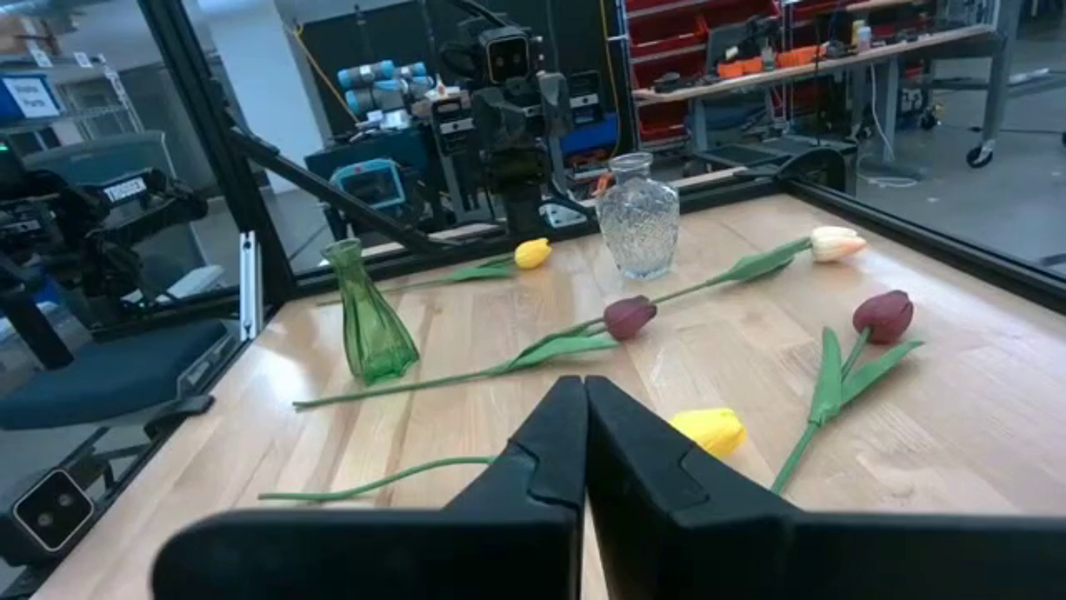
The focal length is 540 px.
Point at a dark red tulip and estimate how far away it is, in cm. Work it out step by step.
Location: (627, 315)
Opposite edges: (608, 332), (645, 298)
Size in pixels = sqrt((645 - 608)^2 + (332 - 298)^2) = 50 px
True size ≈ 4.5 cm
Distance = focal length * true size / size in pixels = 540 * 4.5 / 50 = 48.6 cm
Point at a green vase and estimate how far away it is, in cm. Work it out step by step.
Location: (378, 347)
Opposite edges: (327, 247), (392, 377)
Size in pixels = sqrt((392 - 327)^2 + (377 - 247)^2) = 145 px
True size ≈ 13.2 cm
Distance = focal length * true size / size in pixels = 540 * 13.2 / 145 = 49.2 cm
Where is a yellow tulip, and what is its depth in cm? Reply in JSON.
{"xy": [712, 425], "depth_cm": 30.7}
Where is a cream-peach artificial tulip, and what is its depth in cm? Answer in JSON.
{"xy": [838, 242], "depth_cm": 51.6}
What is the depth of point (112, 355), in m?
1.572
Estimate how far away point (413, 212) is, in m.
2.858
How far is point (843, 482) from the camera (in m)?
0.294
